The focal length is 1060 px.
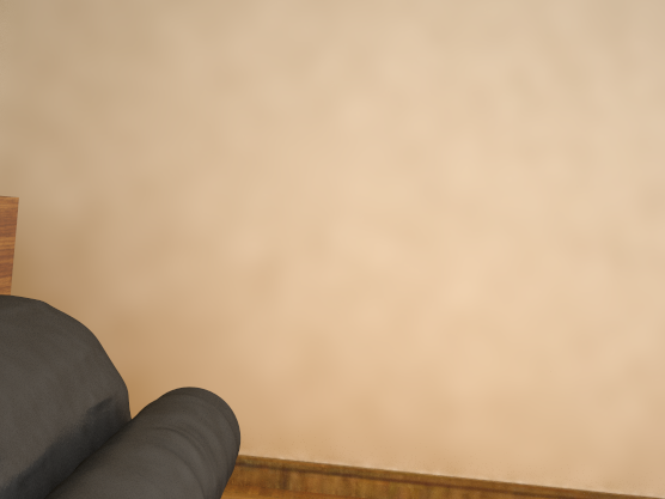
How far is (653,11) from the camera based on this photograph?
136 inches

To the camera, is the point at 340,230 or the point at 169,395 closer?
the point at 169,395

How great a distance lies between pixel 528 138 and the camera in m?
3.47

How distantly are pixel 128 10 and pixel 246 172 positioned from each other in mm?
679

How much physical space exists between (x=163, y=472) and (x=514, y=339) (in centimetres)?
265

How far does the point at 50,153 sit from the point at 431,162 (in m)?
1.27

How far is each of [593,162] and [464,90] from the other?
48 cm

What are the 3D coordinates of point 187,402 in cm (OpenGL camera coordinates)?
(-17, -18, -123)

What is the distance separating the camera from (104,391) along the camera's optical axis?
4.05ft

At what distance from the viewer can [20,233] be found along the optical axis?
139 inches

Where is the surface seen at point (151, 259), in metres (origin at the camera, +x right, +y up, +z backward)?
(-0.61, -0.03, -3.52)

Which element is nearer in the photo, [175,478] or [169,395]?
[175,478]

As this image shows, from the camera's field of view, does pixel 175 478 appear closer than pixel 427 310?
Yes

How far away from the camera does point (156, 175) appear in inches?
138

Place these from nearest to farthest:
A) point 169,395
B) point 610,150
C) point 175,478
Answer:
point 175,478 < point 169,395 < point 610,150

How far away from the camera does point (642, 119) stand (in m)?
3.46

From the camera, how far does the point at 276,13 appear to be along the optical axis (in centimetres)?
347

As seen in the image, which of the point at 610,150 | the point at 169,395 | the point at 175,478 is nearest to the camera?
the point at 175,478

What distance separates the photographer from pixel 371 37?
11.4 ft

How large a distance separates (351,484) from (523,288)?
85cm

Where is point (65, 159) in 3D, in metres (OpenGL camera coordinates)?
(-0.90, 0.30, -3.51)

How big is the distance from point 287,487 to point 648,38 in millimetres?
1883

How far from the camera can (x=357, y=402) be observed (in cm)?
352
